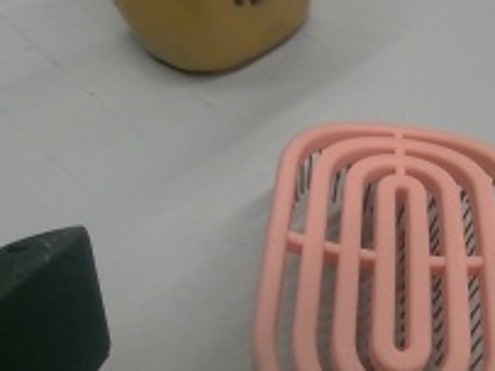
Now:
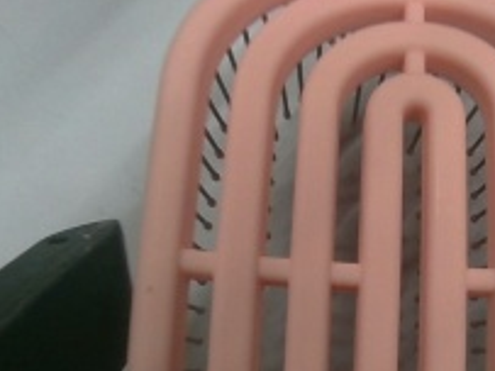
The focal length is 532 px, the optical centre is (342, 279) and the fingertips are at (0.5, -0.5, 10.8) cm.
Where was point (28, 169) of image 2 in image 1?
[161, 224]
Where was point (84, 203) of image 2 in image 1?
[195, 246]
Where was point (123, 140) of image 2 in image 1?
[223, 213]
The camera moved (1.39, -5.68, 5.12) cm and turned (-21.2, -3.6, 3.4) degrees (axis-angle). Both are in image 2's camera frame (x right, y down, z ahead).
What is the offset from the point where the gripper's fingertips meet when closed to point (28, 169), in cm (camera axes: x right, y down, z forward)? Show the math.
Same point in image 1: (161, 224)
Lens distortion: small
Without the rotation = (161, 224) rotated by (21.2, 3.6, -3.4) degrees = (171, 22)
Parallax in y = 22 - 169 = -147 px
Pixels from centre = 22 - 279 = -257 px
Depth = (focal length * move down - pixels from centre * move ahead) / parallax = (532 * (-5.68) - (-257) * 5.12) / (-147) = (-3021.76 - (-1315.84)) / (-147) = -1705.92 / (-147) = 11.6 cm
Right of the camera = (x - centre x) * depth / focal length = (28 - 342) * 11.6 / 532 = -6.8 cm
Down from the camera = (y - centre y) * depth / focal length = (169 - 279) * 11.6 / 532 = -2.4 cm
Offset = (right, down, depth) - fingertips = (-6.8, -2.4, 11.6) - (0.5, -0.5, 10.8) = (-7.3, -1.9, 0.8) cm
Between the fingers? no
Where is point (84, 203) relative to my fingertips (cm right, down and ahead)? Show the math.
Same point in image 1: (195, 246)
Lens distortion: small
Without the rotation = (195, 246) rotated by (21.2, 3.6, -3.4) degrees = (211, 45)
Parallax in y = 45 - 203 = -158 px
Pixels from centre = 45 - 279 = -234 px
Depth = (focal length * move down - pixels from centre * move ahead) / parallax = (532 * (-5.68) - (-234) * 5.12) / (-158) = (-3021.76 - (-1198.08)) / (-158) = -1823.68 / (-158) = 11.5 cm
Right of the camera = (x - centre x) * depth / focal length = (84 - 342) * 11.5 / 532 = -5.6 cm
Down from the camera = (y - centre y) * depth / focal length = (203 - 279) * 11.5 / 532 = -1.6 cm
Offset = (right, down, depth) - fingertips = (-5.6, -1.6, 11.5) - (0.5, -0.5, 10.8) = (-6.1, -1.1, 0.7) cm
Between the fingers? no
